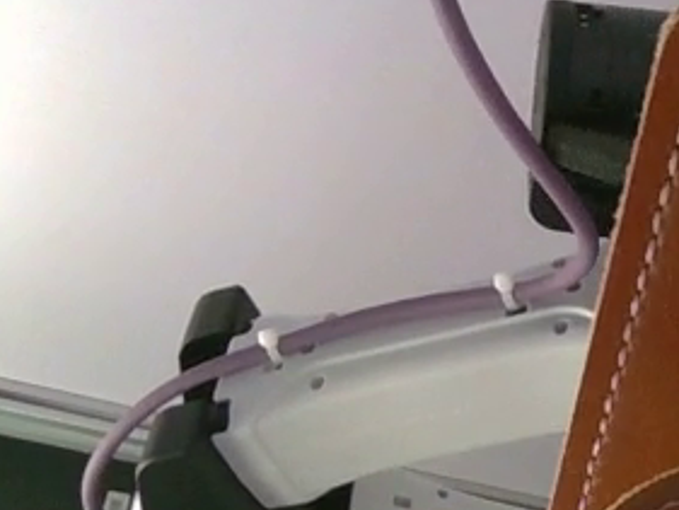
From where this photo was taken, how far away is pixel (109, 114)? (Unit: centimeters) 72.8
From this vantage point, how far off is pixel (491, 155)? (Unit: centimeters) 71.2
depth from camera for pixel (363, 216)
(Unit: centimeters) 75.3
